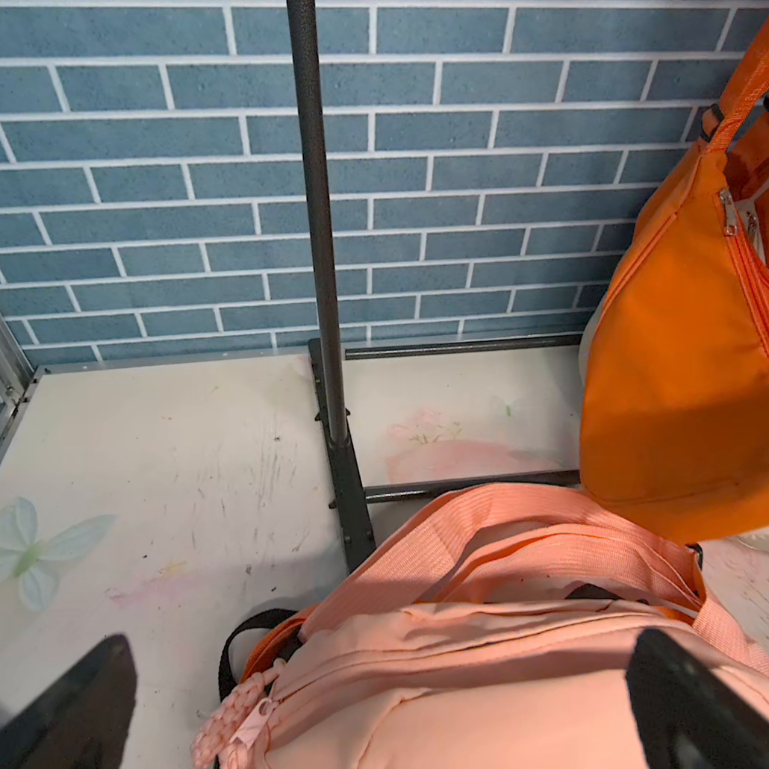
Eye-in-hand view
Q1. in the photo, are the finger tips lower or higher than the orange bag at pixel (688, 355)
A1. The finger tips are lower in the photo.

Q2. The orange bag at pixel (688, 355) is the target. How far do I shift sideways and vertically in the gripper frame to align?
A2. You'd move 24.6 centimetres to the right and 9.6 centimetres down.

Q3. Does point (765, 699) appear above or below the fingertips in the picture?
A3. Point (765, 699) appears below the fingertips in the picture.

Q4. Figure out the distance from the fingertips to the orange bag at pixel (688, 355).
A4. About 39.5 centimetres straight-line.

